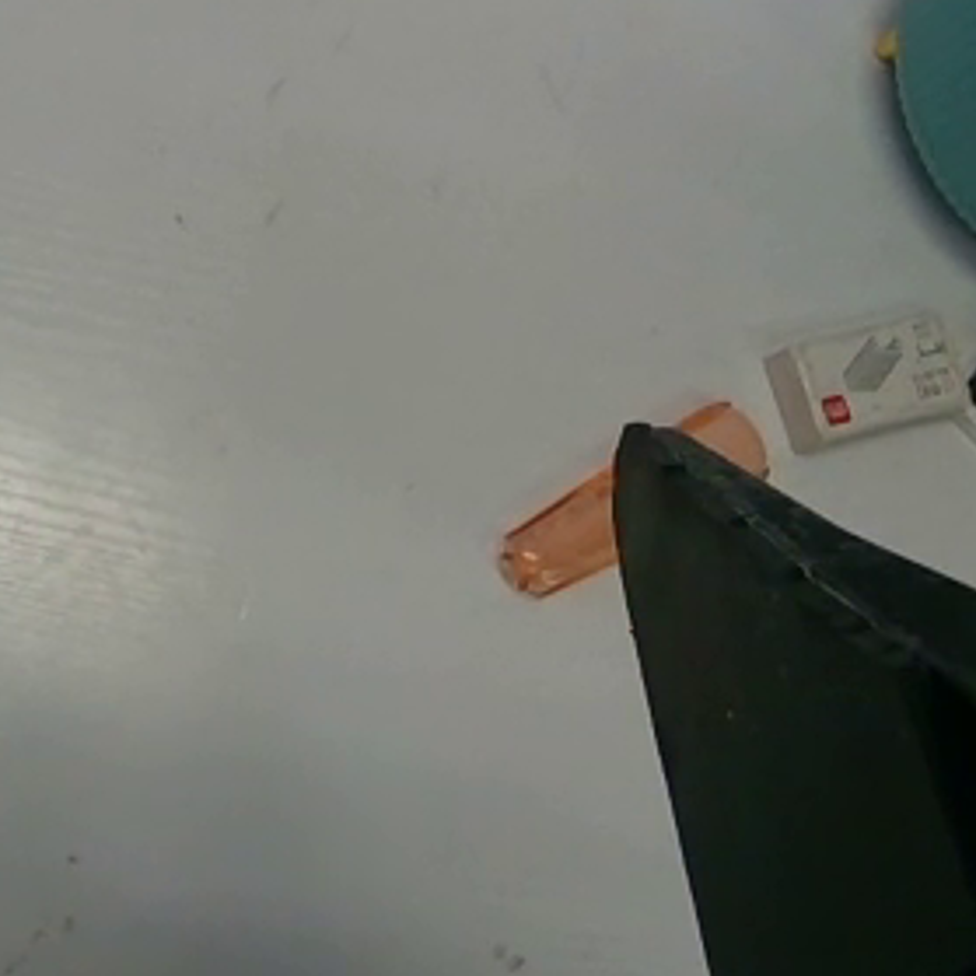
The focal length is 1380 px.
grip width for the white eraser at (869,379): 3.0cm
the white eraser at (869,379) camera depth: 40.2cm
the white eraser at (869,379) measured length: 5.7cm
